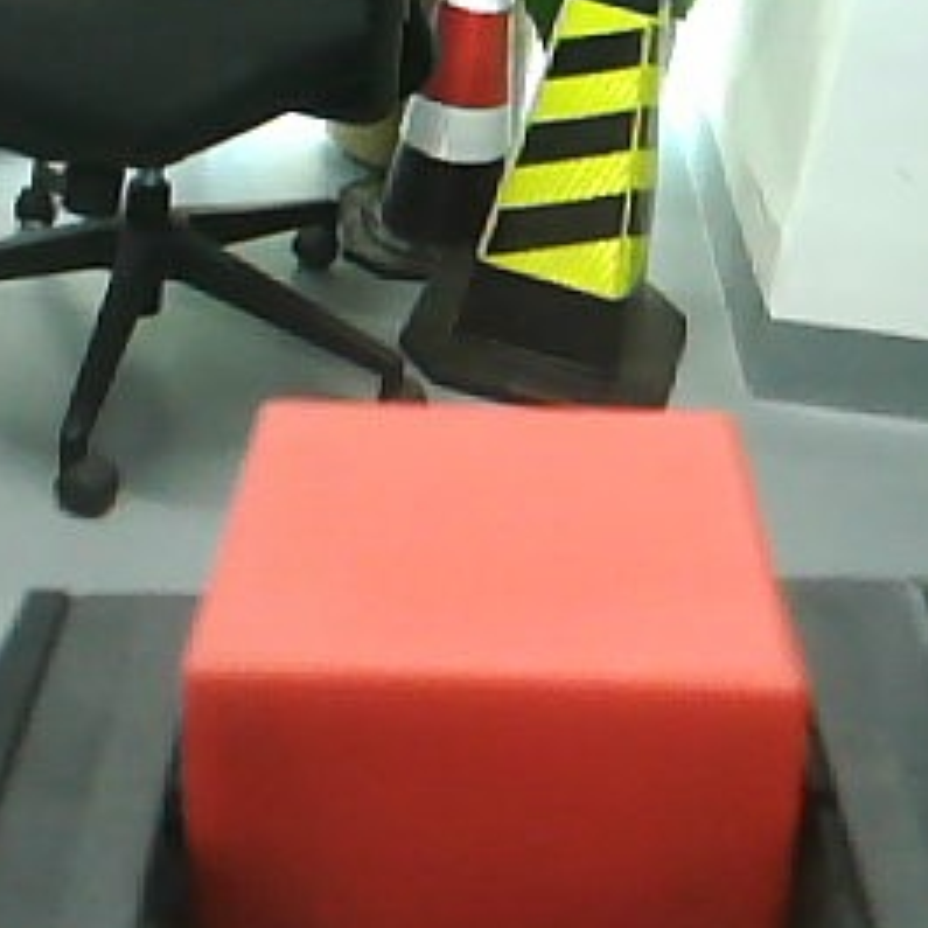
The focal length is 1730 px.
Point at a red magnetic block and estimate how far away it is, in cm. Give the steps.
Location: (495, 723)
Edge pixels: (187, 765), (800, 765)
Apparent size = 800 - 187 = 613 px
True size: about 2.9 cm
Distance from the camera = focal length * true size / apparent size = 1730 * 2.9 / 613 = 8.2 cm
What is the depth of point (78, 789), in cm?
8.3
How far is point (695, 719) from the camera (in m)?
0.082
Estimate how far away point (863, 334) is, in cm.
213.8
